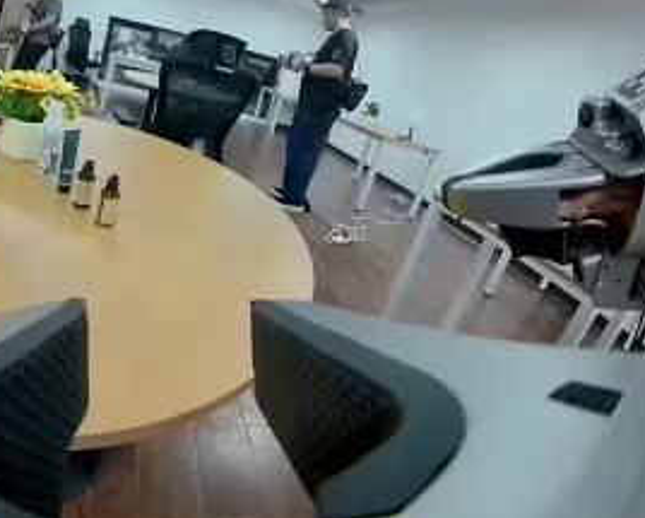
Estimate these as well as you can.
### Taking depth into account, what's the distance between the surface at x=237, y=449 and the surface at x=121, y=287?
I get 965 mm.

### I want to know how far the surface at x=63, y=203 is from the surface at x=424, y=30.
That's roughly 5164 mm.

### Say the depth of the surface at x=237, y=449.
1179 mm, roughly.

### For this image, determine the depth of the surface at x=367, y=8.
Its depth is about 5161 mm.

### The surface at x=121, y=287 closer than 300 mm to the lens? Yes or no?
no

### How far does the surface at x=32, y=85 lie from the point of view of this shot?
Close to 449 mm.

